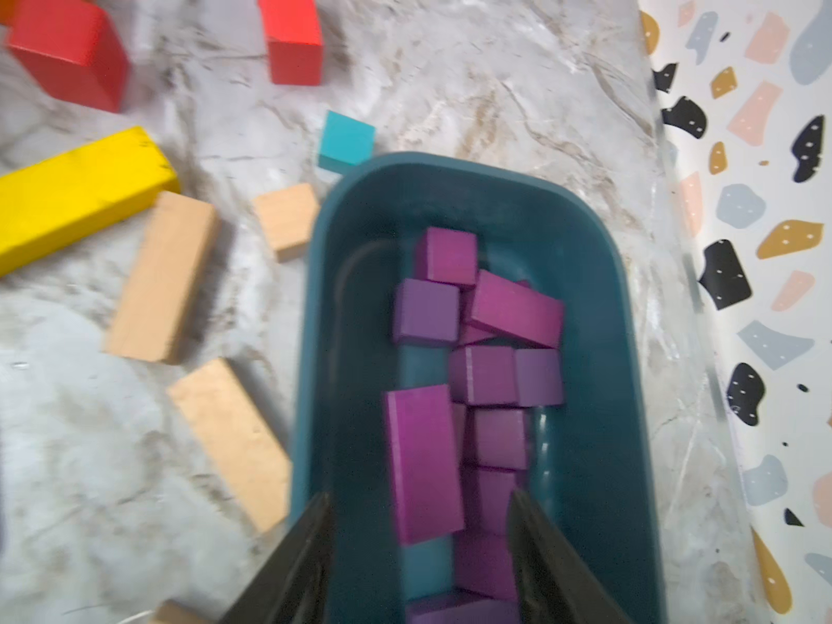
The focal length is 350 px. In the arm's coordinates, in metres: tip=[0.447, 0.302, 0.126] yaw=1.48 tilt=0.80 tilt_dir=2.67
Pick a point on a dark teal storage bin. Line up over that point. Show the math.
Dark teal storage bin: pixel (600, 324)
Where the gripper would land: (356, 461)
Offset right in the picture ≈ 0.123 m
Offset up in the picture ≈ 0.069 m
Picture right, in the arm's axes = (cos(yaw), sin(yaw)) = (cos(1.48), sin(1.48)) = (0.091, 0.996)
Picture up, in the arm's axes = (-sin(yaw), cos(yaw)) = (-0.996, 0.091)
Move = offset right × picture right + offset up × picture up = 0.123 × (0.091, 0.996) + 0.069 × (-0.996, 0.091) = (-0.058, 0.129) m
Target = tip + move = (0.447, 0.302) + (-0.058, 0.129) = (0.389, 0.431) m
Length of the move = √((-0.058)² + 0.129²) = 0.141 m
Lined up before moving (within 0.02 m)? 0.141 ≥ 0.02, so no
